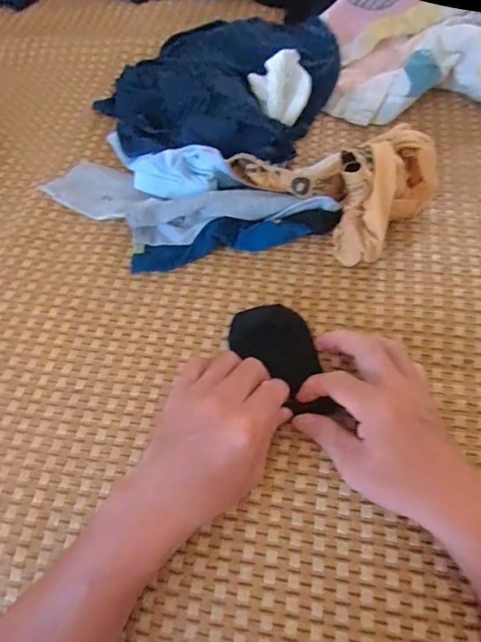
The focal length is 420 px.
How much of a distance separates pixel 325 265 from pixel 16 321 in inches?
13.16

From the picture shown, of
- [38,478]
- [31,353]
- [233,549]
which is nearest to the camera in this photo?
[233,549]

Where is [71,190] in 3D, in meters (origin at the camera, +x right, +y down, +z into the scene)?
(-0.209, -0.162, 0.517)

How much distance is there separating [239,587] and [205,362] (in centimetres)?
17.6

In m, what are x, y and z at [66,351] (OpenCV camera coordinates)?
(-0.175, 0.031, 0.421)

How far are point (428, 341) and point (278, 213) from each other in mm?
200

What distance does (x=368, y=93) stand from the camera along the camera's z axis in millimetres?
543

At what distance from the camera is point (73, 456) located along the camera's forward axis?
14.70 inches

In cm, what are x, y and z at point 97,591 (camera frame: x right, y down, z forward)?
(-9.4, 17.9, 27.5)

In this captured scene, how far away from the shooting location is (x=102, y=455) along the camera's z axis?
373 mm

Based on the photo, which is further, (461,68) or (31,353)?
(461,68)

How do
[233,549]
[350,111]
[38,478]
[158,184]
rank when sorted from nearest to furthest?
[233,549] → [38,478] → [158,184] → [350,111]

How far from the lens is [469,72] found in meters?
0.532

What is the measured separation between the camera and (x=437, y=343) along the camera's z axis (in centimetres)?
39.8

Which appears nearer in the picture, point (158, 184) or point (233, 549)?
point (233, 549)

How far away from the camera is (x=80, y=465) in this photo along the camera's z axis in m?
0.371

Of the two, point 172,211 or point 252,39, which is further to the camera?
point 252,39

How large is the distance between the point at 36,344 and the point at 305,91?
0.430m

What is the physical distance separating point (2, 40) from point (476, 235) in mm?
786

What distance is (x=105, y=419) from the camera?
1.270ft

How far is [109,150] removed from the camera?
0.558 meters

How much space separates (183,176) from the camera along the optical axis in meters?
0.464

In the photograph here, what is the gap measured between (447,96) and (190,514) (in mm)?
622
